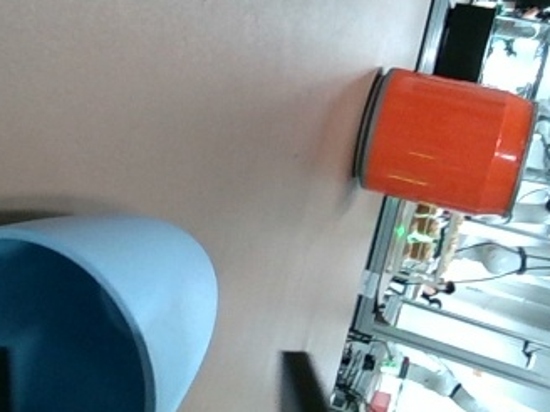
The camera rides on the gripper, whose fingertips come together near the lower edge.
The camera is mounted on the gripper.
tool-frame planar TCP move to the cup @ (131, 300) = 0.003 meters left, 0.028 meters up.
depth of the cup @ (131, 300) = 0.156 meters.
